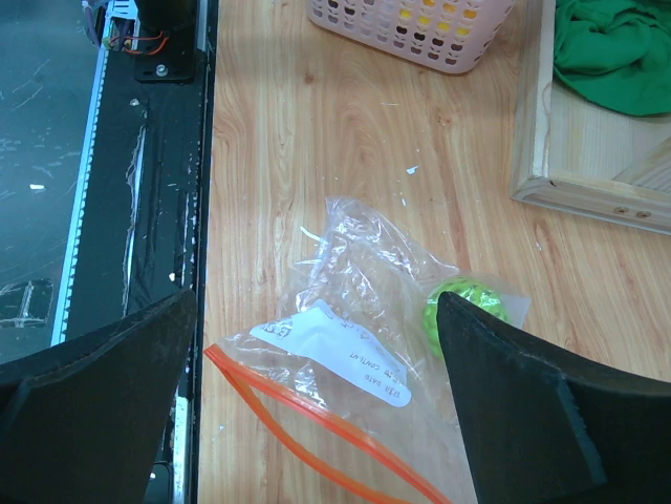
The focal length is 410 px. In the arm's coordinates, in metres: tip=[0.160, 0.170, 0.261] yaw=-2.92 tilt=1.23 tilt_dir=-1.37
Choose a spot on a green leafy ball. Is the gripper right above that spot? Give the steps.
Green leafy ball: at (474, 291)
Spot straight below the gripper: (307, 355)
Offset right in the picture: about 0.137 m
Offset up in the picture: about 0.054 m
Picture right, in the arm's axes = (cos(yaw), sin(yaw)) = (cos(-2.92), sin(-2.92)) = (-0.976, -0.220)
Picture up, in the arm's axes = (-sin(yaw), cos(yaw)) = (0.220, -0.976)
Move = offset right * picture right + offset up * picture up = 0.137 * (-0.976, -0.220) + 0.054 * (0.220, -0.976) = (-0.122, -0.083) m
Goal = tip + move = (0.160, 0.170) + (-0.122, -0.083) = (0.038, 0.087) m
Length of the move = sqrt((-0.122)^2 + (-0.083)^2) = 0.148 m
Lined up (within 0.02 m)? 0.148 >= 0.02, so no
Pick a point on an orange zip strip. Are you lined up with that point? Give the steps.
Orange zip strip: at (236, 373)
Spot straight below the gripper: (307, 355)
Offset right in the picture: about -0.052 m
Offset up in the picture: about -0.013 m
Picture right, in the arm's axes = (cos(yaw), sin(yaw)) = (cos(-2.92), sin(-2.92)) = (-0.976, -0.220)
Picture up, in the arm's axes = (-sin(yaw), cos(yaw)) = (0.220, -0.976)
Move = offset right * picture right + offset up * picture up = -0.052 * (-0.976, -0.220) + (-0.013) * (0.220, -0.976) = (0.048, 0.024) m
Goal = tip + move = (0.160, 0.170) + (0.048, 0.024) = (0.208, 0.194) m
Length of the move = sqrt(0.048^2 + 0.024^2) = 0.054 m
Lined up (within 0.02 m)? 0.054 >= 0.02, so no
